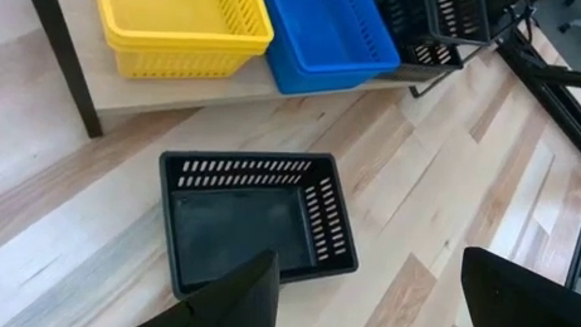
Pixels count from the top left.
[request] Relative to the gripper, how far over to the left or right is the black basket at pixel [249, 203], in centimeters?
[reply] left 9.1
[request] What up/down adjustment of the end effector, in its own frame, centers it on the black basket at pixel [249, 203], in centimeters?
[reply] down 8.3
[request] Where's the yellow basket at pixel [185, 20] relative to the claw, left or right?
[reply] left
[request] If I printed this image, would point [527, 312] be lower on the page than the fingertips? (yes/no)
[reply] yes
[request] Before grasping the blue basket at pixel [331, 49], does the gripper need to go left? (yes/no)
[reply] yes
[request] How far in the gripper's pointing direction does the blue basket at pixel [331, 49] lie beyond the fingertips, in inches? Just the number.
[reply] 14.3
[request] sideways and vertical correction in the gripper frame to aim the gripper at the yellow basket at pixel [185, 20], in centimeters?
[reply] left 13.4, up 7.8
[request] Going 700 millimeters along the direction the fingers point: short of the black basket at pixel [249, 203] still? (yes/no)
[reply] no
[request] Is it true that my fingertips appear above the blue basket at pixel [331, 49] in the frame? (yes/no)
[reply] no
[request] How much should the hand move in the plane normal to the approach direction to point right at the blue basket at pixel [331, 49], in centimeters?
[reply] left 1.4, up 5.4
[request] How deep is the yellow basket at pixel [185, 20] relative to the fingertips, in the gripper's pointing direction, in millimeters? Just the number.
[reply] 268
